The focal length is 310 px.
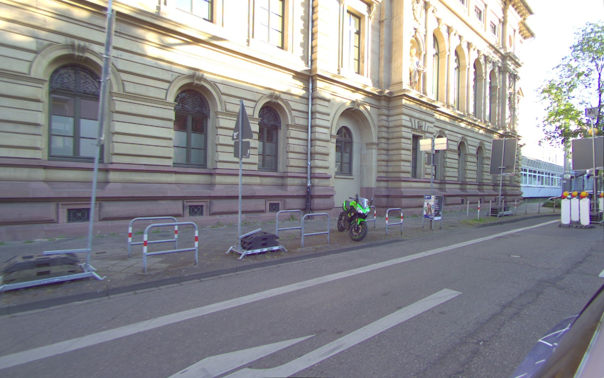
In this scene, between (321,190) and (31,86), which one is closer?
(31,86)

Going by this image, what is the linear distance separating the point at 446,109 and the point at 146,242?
1705 centimetres

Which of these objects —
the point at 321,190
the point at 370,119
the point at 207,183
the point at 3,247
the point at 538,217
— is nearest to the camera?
the point at 3,247

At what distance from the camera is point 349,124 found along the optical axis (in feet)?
48.8

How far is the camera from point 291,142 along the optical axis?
12208 mm

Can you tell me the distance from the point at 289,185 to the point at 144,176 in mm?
5185

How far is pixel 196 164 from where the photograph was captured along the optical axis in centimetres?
1028

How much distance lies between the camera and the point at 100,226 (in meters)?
7.91

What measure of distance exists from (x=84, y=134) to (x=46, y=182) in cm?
158

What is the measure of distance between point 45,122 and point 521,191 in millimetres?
31593

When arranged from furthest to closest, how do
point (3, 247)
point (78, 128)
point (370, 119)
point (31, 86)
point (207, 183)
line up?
point (370, 119)
point (207, 183)
point (78, 128)
point (31, 86)
point (3, 247)

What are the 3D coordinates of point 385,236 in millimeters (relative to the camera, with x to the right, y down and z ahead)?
(2554, 1422, 9081)

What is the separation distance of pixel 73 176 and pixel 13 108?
1.84 m

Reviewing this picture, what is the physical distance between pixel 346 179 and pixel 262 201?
522 centimetres

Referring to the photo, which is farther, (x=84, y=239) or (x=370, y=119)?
(x=370, y=119)

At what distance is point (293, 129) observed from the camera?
40.2ft

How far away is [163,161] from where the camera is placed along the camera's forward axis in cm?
906

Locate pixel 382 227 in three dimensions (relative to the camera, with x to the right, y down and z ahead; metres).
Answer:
(2.93, 1.42, 10.88)

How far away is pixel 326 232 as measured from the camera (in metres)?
9.26

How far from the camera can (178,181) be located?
972 cm

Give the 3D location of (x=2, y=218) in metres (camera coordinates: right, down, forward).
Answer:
(-6.40, 0.70, 6.77)

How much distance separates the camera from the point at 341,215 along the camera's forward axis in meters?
9.83

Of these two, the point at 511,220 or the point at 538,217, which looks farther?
the point at 538,217
